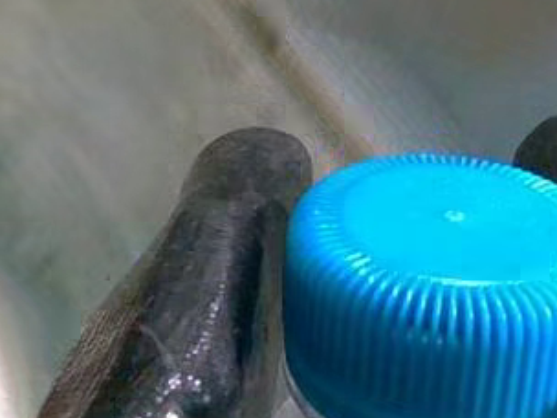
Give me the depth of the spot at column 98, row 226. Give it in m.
0.445 meters
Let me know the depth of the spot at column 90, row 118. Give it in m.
0.432 meters
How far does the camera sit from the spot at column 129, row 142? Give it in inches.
16.8 inches
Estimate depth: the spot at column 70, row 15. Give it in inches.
16.6 inches
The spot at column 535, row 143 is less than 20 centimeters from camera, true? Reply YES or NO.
YES
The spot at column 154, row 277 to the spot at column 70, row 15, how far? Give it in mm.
389 millimeters
